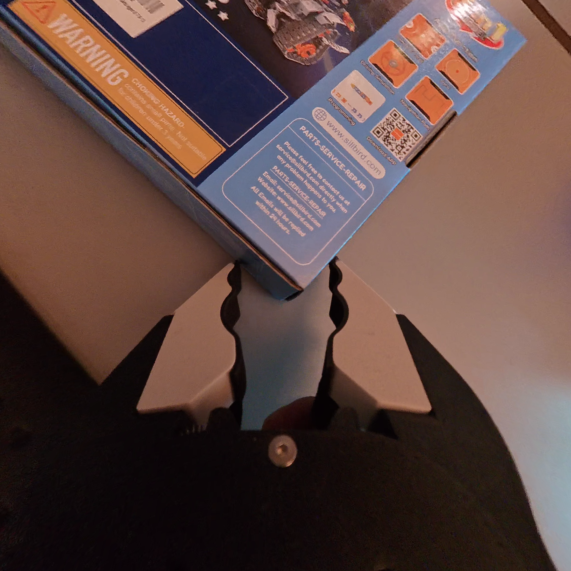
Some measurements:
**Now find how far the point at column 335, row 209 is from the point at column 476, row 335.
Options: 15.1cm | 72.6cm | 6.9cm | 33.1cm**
15.1cm

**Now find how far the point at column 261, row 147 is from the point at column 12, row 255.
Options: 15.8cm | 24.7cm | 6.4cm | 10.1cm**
15.8cm

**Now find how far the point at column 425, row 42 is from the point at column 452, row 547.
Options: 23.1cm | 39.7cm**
23.1cm

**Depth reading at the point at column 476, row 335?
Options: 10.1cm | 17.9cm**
17.9cm

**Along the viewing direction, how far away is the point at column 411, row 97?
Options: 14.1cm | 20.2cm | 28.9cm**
14.1cm

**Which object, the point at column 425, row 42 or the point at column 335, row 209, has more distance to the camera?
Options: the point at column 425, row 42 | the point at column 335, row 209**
the point at column 425, row 42

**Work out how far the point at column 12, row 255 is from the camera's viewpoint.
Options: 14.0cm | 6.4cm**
14.0cm

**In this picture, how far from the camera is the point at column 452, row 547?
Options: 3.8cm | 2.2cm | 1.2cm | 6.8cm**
3.8cm

